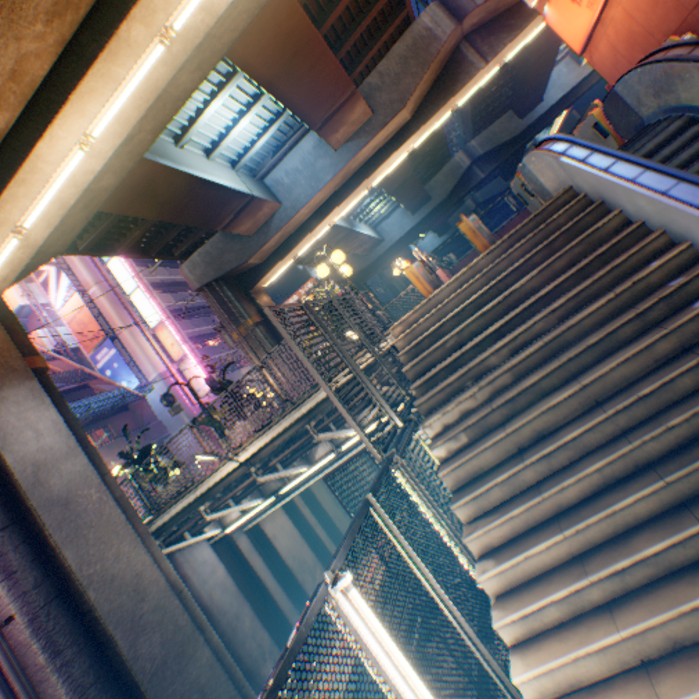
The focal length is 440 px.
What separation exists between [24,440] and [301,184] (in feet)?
46.6

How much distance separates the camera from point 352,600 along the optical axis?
345 centimetres

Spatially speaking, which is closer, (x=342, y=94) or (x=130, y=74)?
(x=130, y=74)

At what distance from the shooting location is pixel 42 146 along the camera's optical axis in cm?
724

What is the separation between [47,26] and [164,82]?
1946 millimetres

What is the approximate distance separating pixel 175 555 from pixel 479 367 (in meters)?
10.4

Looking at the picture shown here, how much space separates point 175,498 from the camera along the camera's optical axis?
1193 centimetres

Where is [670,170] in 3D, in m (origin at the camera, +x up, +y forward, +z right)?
(2.11, 5.22, 3.73)

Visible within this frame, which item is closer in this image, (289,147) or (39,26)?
(39,26)

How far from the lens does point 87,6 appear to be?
6.35m

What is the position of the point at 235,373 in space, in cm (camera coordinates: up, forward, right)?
(-198, 4089, -1063)

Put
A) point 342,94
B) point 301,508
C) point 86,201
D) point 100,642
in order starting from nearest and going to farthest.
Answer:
point 100,642 → point 86,201 → point 342,94 → point 301,508

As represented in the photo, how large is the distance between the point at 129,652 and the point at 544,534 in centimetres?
795

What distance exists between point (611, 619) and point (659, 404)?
6.84ft

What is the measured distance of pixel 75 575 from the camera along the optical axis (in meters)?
8.43

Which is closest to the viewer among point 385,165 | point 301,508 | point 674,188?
point 674,188

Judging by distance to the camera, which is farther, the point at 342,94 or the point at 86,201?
the point at 342,94

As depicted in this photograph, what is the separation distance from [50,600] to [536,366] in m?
9.28

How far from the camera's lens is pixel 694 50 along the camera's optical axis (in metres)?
6.28

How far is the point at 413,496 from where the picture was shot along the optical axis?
590 cm

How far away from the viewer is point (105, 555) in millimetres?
9024

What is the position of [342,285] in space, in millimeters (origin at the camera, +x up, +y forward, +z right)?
(6308, 42138, -767)

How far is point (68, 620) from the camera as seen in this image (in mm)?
8239
